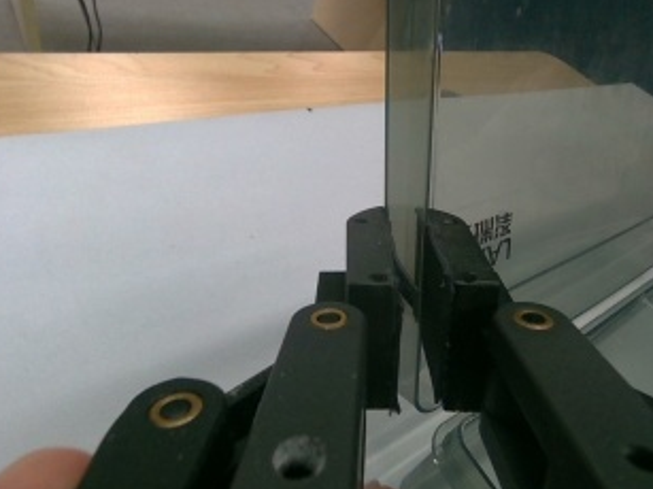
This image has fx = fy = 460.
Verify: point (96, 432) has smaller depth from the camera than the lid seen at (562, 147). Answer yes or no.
Yes

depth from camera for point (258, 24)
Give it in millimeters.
Roughly 1901 mm

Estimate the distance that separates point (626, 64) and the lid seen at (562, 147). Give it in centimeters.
Roughly 4.5 cm

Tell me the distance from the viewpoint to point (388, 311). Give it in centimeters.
Roughly 8.0 cm

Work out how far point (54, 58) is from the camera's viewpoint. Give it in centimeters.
Roughly 26.7 cm

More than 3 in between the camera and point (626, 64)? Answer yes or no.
Yes

